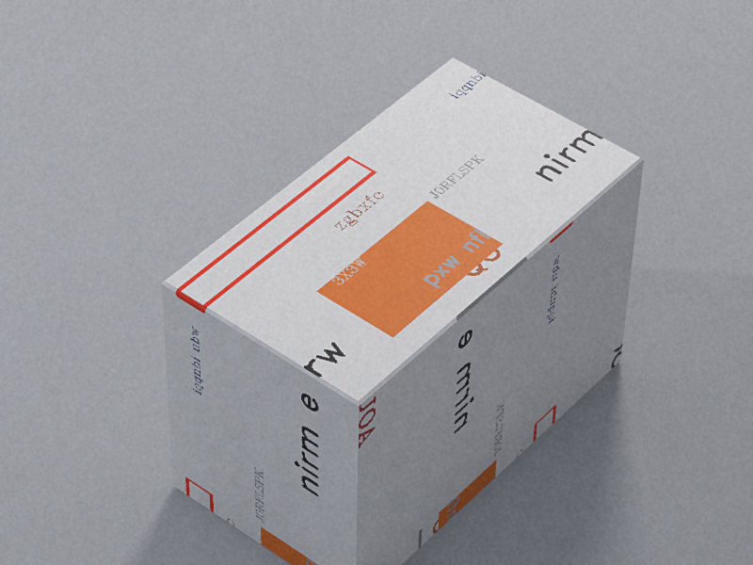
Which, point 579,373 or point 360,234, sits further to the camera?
point 579,373

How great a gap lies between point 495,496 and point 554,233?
86 millimetres

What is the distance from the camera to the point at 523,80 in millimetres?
878

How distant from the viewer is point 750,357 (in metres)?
0.788

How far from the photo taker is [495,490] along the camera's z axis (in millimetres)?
748

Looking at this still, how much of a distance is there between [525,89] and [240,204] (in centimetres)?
10.9

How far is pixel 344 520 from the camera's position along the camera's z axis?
69.5 cm

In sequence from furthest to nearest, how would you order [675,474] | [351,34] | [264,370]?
[351,34]
[675,474]
[264,370]

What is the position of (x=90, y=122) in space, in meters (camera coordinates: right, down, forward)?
(-0.094, -0.052, 0.860)

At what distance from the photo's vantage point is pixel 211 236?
2.696 ft

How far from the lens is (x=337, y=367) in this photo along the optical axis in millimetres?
669

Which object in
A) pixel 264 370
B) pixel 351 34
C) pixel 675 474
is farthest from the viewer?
pixel 351 34

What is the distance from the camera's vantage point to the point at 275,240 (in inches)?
27.63

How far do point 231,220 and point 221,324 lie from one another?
0.487 feet

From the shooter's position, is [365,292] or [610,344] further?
[610,344]

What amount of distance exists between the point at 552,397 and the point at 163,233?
14.3 centimetres

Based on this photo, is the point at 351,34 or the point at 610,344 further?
the point at 351,34

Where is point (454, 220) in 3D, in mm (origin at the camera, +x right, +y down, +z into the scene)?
(21, -17, 708)

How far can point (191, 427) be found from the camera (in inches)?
28.40

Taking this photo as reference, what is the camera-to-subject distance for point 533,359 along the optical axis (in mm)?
733

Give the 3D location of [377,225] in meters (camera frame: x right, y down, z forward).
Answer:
(0.000, -0.015, 0.707)

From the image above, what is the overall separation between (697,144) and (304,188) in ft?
0.618

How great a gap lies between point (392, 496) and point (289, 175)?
0.562 ft
